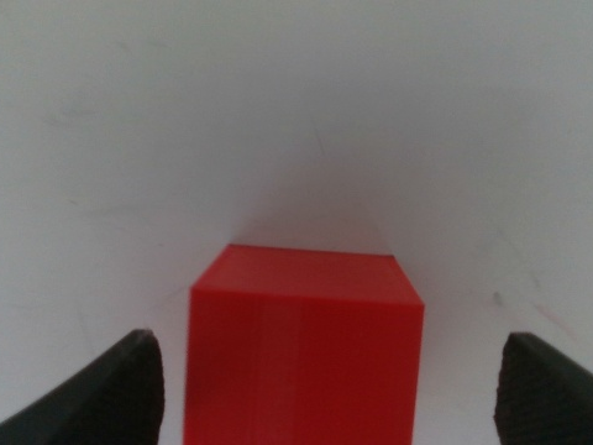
1. The spot at (3, 273) or the spot at (400, 314), farther from camera?
spot at (3, 273)
2. From the camera, how far is the red cube near (303, 346)? Report lengths in cm.
11.7
3. Tell me how far into the scene the spot at (264, 399) sits, measured from the camera. Report lengths in cm.
11.9
